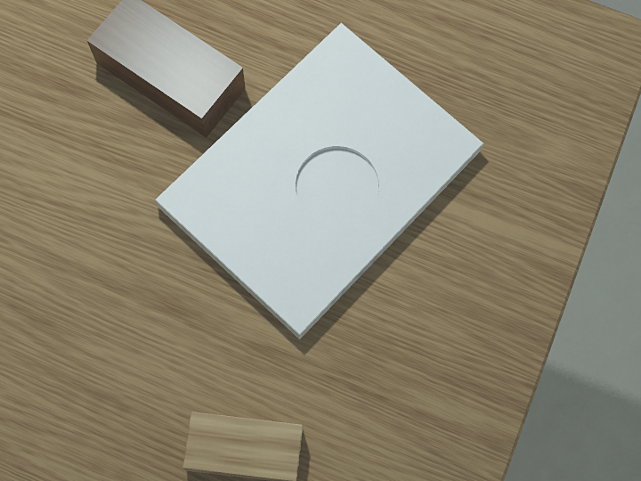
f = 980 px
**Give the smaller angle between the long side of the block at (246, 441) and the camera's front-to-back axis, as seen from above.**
87 deg

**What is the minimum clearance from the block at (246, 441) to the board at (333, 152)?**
49 mm

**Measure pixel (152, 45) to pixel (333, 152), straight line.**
122 mm

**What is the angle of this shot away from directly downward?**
17 deg

